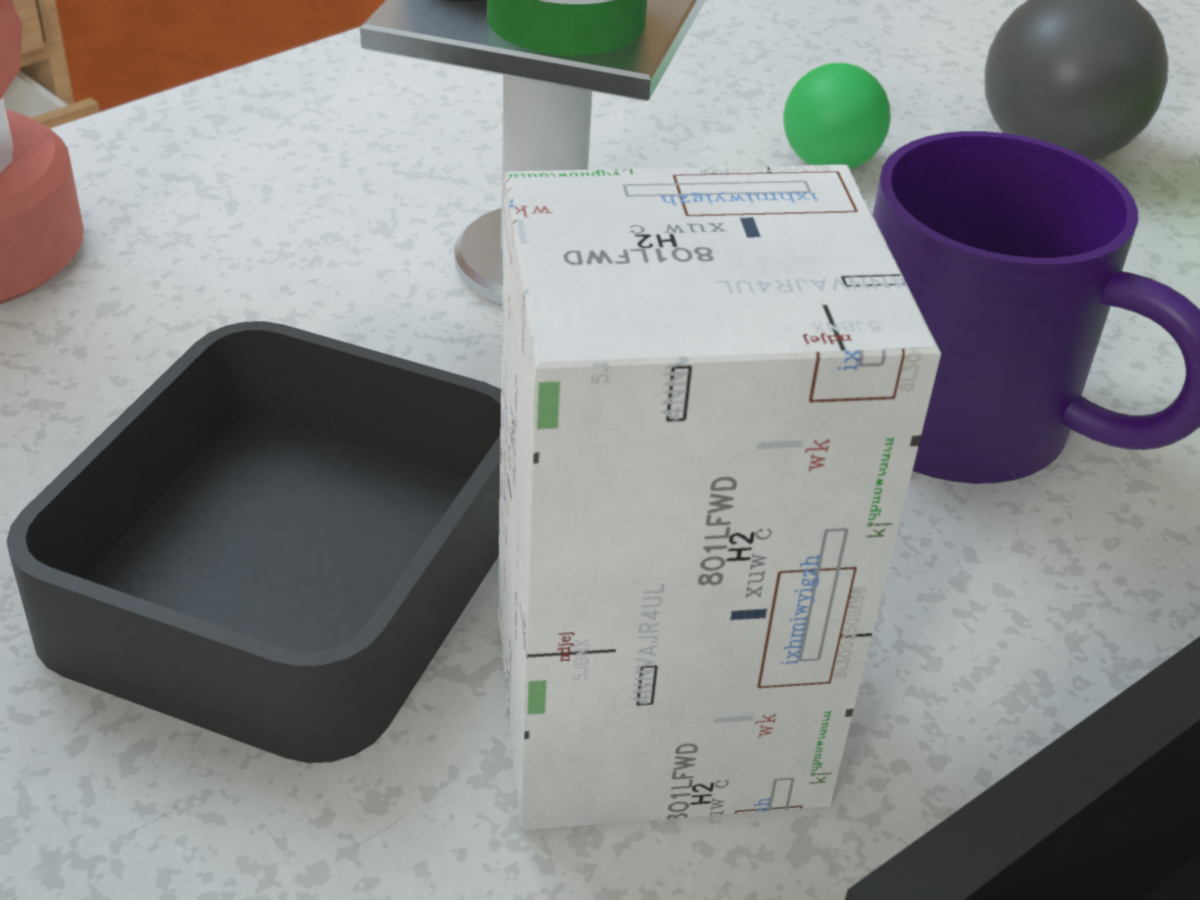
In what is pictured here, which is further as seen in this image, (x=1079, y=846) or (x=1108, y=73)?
(x=1108, y=73)

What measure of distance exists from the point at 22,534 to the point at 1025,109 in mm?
384

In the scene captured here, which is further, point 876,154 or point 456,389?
point 876,154

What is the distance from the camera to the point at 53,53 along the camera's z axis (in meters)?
1.535

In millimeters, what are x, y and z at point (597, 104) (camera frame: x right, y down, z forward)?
(-1, -138, 612)

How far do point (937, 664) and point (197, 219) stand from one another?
0.299m

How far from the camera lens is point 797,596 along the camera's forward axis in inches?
12.07

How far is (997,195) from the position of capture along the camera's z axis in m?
0.461

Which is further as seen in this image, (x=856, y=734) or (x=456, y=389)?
(x=456, y=389)

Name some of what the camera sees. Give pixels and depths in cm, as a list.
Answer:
- tray (268, 539): 40.9 cm

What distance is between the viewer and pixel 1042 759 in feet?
0.900

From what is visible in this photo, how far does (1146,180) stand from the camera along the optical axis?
0.588 metres

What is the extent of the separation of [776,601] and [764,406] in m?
0.051

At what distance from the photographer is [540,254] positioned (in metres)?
0.286

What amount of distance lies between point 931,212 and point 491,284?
0.463 feet

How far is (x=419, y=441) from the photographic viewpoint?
43.3 centimetres

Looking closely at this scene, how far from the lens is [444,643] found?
0.388 metres

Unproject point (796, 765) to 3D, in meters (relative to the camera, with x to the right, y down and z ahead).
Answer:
(0.044, 0.071, 0.343)
